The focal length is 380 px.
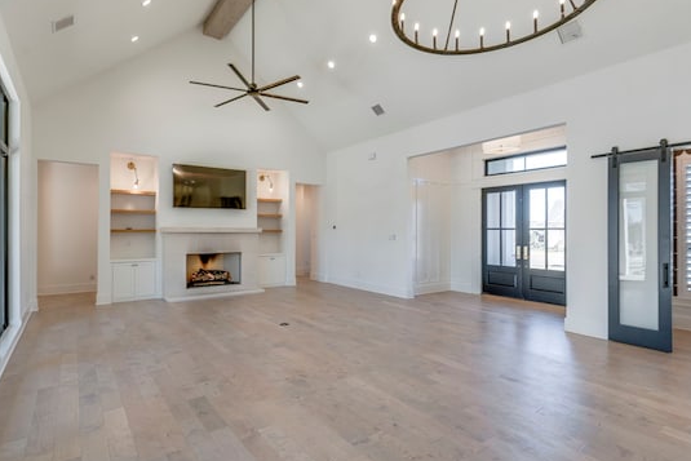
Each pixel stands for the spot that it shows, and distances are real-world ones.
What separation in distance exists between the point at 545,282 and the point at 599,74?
373 centimetres

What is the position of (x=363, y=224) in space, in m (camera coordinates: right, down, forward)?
(0.39, -0.15, 8.53)

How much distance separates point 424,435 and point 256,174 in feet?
23.0

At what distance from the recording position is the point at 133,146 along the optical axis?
6847 millimetres

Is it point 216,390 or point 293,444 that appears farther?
point 216,390

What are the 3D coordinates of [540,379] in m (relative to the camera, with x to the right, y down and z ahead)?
(1.75, 1.34, 3.53)

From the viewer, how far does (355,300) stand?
7.19m

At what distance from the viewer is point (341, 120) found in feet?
26.8

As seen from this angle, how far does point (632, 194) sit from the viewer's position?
4.67 meters

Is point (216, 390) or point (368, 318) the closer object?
point (216, 390)

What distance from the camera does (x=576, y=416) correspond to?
2828mm

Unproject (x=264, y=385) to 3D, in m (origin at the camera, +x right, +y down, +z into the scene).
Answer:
(-0.71, 1.33, 3.25)

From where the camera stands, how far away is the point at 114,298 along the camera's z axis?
6.64 meters

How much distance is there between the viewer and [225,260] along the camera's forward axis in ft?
26.9

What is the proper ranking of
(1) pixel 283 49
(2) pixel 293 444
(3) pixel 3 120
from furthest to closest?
(1) pixel 283 49 > (3) pixel 3 120 > (2) pixel 293 444

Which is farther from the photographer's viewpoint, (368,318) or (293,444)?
(368,318)

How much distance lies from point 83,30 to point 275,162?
457 centimetres

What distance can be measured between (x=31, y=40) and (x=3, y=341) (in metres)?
3.29

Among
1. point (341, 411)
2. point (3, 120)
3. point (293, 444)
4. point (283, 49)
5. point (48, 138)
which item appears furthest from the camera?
point (283, 49)

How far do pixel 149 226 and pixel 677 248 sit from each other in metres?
8.86

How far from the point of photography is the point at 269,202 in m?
9.22

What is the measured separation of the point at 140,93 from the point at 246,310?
4.52 meters

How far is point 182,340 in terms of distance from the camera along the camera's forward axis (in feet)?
14.7
